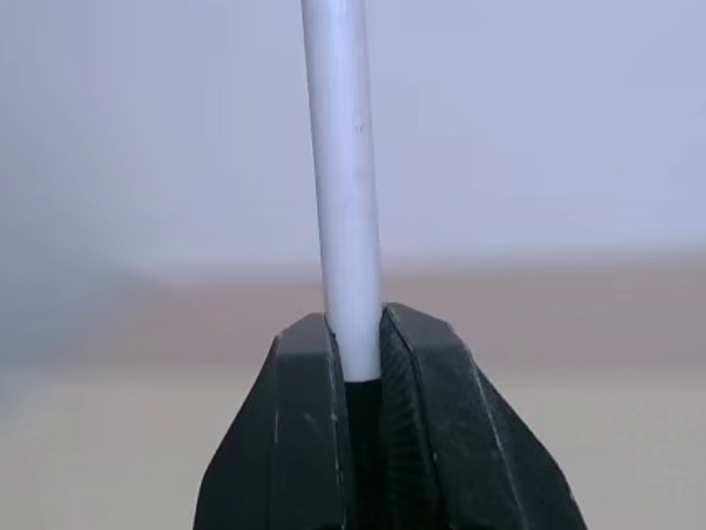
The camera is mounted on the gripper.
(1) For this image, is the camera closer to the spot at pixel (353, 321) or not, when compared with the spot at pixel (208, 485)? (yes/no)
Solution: No.
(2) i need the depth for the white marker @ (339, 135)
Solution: 9.0 cm.
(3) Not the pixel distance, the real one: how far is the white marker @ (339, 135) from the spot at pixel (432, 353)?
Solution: 3.2 cm.
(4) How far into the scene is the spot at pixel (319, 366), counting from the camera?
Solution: 7.8 cm.
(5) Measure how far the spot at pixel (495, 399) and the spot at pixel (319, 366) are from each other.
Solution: 2.0 cm.
